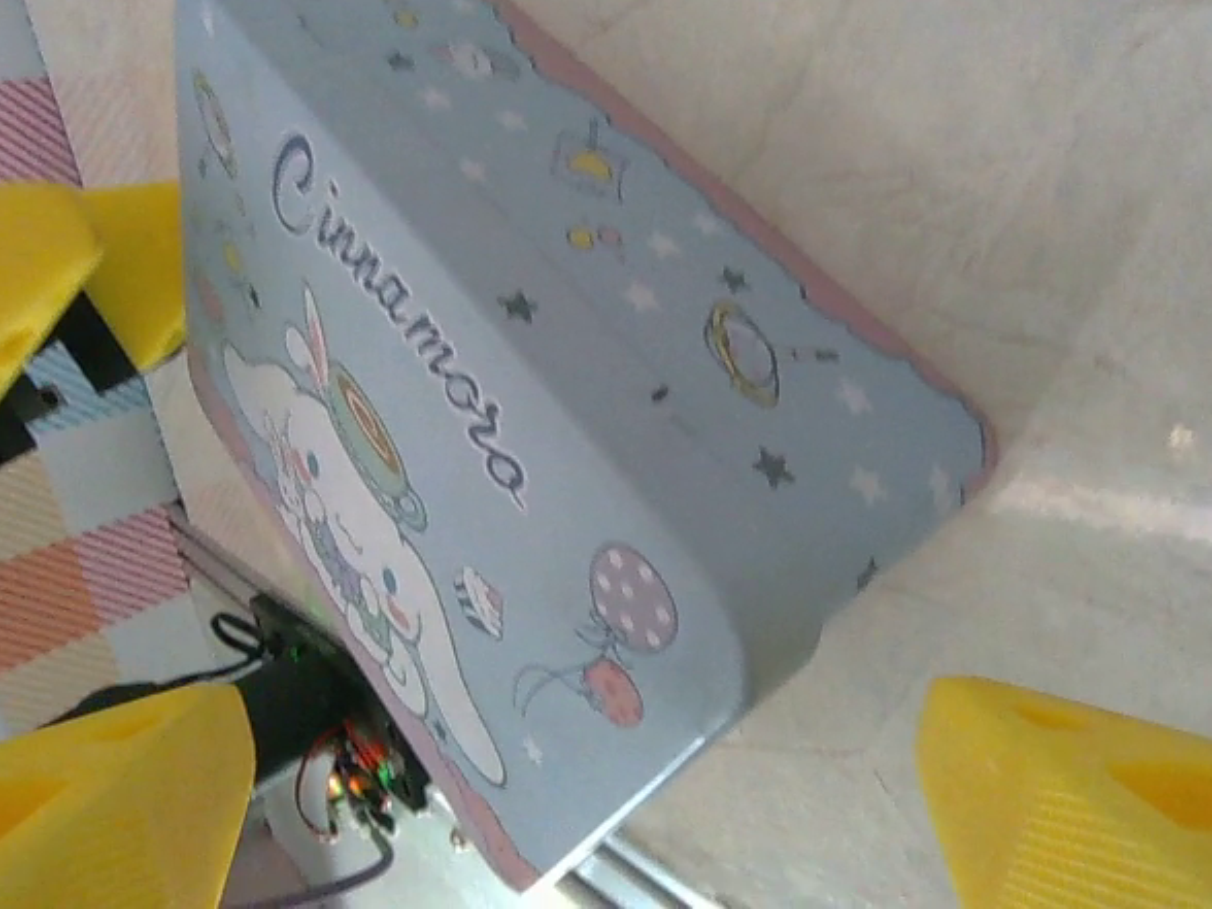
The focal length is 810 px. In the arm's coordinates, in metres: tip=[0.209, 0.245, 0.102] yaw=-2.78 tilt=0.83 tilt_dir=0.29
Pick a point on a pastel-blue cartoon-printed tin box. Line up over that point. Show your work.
Pastel-blue cartoon-printed tin box: at (580, 446)
Where the gripper would land: (694, 643)
Gap right in the image ≈ -0.022 m
Gap up in the image ≈ 0.021 m
Image right, in the arm's axes = (cos(yaw), sin(yaw)) = (cos(-2.78), sin(-2.78)) = (-0.935, -0.354)
Image up, in the arm's axes = (-sin(yaw), cos(yaw)) = (0.354, -0.935)
Move = gap right × image right + gap up × image up = -0.022 × (-0.935, -0.354) + 0.021 × (0.354, -0.935) = (0.028, -0.012) m
Target = tip + move = (0.209, 0.245) + (0.028, -0.012) = (0.237, 0.233) m
Length of the move = √(0.028² + (-0.012)²) = 0.030 m
Lined up already (within 0.02 m)? 0.030 ≥ 0.02, so no
